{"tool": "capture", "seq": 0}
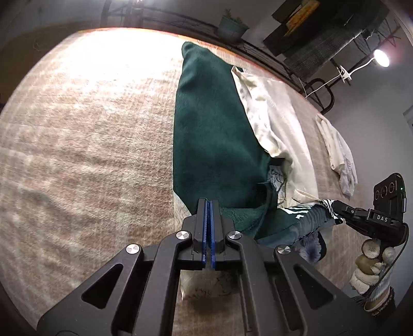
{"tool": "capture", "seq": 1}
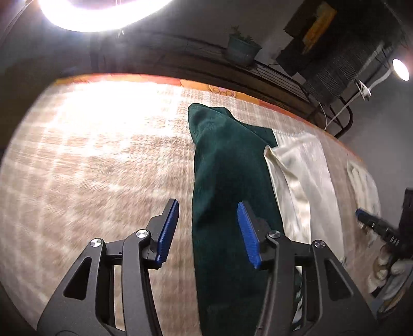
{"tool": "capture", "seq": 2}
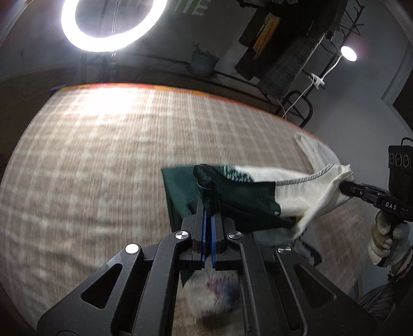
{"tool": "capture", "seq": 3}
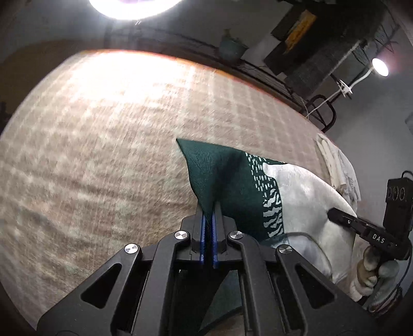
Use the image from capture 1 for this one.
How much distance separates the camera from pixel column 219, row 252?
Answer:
Its depth is about 13.8 cm.
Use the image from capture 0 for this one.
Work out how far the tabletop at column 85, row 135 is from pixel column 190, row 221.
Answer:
Roughly 15.1 cm in a straight line.
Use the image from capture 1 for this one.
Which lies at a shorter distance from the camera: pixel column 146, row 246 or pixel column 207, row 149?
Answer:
Pixel column 146, row 246, I think.
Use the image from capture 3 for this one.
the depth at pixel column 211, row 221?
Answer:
It's about 10.2 cm away.
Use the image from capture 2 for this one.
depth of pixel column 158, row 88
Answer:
The depth is 37.9 cm.
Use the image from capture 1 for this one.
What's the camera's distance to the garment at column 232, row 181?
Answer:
16.3 cm or so.
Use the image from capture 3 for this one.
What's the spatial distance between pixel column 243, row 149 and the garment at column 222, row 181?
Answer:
That's roughly 13.9 cm.
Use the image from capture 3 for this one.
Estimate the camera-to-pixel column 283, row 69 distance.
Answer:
That's 74.2 cm.
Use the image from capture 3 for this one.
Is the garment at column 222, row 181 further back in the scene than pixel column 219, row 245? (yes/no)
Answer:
Yes.
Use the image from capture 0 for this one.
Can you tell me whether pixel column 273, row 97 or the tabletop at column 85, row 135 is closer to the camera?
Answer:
Should be the tabletop at column 85, row 135.
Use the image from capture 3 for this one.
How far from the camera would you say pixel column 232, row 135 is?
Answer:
It's about 26.4 cm away.
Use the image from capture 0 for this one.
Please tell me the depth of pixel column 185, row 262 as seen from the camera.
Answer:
Its depth is about 6.4 cm.
